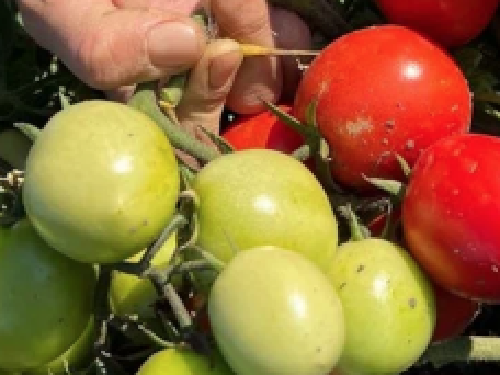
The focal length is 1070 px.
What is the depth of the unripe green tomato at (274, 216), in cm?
30.9
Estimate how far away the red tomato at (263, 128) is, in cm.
38.1
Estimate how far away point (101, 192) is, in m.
0.293
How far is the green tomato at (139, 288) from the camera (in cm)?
33.1
